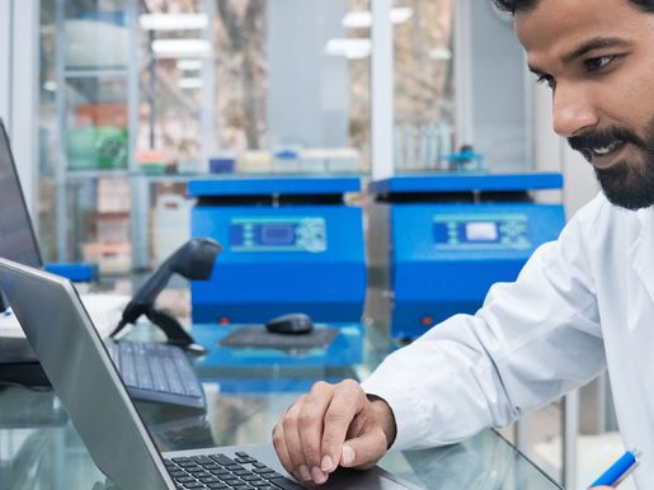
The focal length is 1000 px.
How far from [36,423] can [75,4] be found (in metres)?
2.35

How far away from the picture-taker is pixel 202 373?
1721 mm

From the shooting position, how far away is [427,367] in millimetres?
1133

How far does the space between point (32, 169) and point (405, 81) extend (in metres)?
1.25

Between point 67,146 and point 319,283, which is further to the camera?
point 67,146

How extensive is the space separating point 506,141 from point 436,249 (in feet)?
3.61

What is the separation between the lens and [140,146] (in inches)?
134

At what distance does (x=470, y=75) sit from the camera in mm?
3346

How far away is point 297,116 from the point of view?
11.0 ft

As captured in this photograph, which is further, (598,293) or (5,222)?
(5,222)

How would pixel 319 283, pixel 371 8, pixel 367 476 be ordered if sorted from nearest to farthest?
pixel 367 476 → pixel 319 283 → pixel 371 8

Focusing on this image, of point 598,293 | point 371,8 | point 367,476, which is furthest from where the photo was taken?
point 371,8

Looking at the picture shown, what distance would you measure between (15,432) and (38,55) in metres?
2.29

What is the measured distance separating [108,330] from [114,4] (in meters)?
1.62

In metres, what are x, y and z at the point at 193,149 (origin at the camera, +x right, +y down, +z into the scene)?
(-0.45, -0.32, 3.41)

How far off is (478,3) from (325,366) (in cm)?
193

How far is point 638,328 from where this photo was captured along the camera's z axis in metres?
1.06

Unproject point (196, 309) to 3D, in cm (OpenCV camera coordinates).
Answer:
(-31, 15, 243)

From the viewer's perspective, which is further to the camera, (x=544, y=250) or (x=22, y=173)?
(x=22, y=173)

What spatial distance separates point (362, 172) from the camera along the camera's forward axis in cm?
332

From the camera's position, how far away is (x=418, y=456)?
3.71 ft

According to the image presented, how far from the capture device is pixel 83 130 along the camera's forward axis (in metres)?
3.40

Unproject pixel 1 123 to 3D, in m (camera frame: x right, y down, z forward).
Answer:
(-0.59, -0.22, 1.86)
